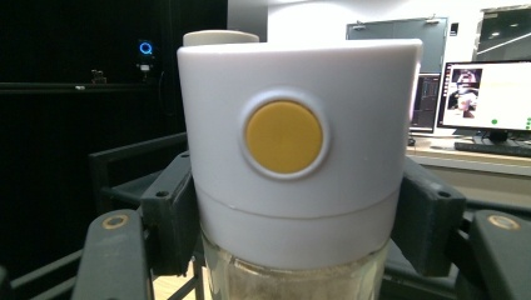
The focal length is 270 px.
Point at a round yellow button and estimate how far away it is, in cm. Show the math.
Position in the image: (282, 130)
Opposite edges: (257, 110), (310, 163)
Size in pixels = sqrt((310 - 257)^2 + (163 - 110)^2) = 75 px
True size: about 1.5 cm
Distance from the camera = focal length * true size / size in pixels = 270 * 1.5 / 75 = 5.4 cm
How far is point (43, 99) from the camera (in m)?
1.067
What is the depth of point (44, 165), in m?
1.105
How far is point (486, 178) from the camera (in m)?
1.202
